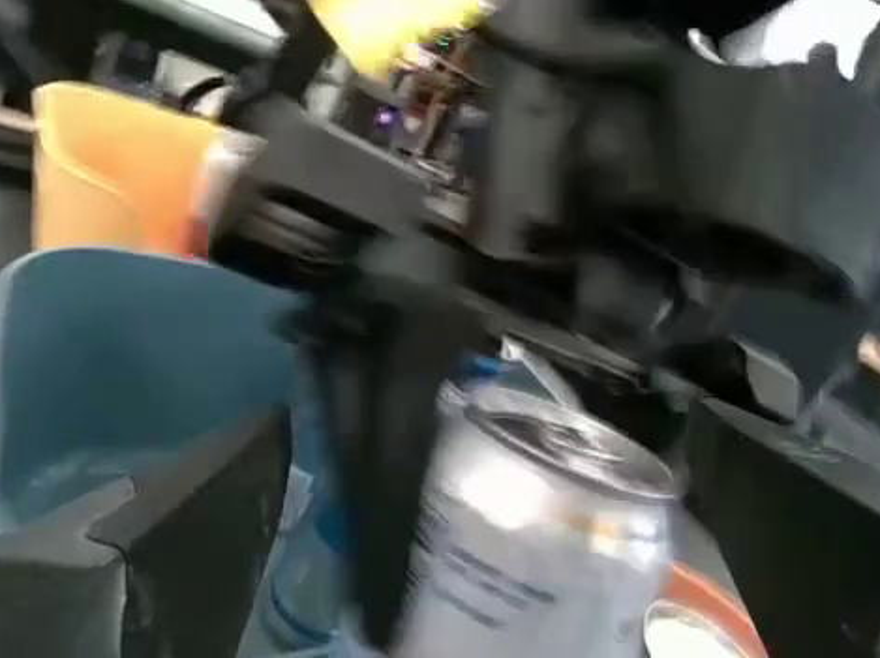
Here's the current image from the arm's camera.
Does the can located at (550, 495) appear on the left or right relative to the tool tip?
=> right
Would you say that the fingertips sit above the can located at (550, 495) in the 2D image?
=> yes
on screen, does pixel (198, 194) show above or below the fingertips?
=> above
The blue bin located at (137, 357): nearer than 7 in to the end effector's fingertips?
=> no
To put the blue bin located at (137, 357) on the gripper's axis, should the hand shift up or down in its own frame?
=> down
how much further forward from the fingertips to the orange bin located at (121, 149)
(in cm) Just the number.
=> 37
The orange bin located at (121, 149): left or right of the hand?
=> left
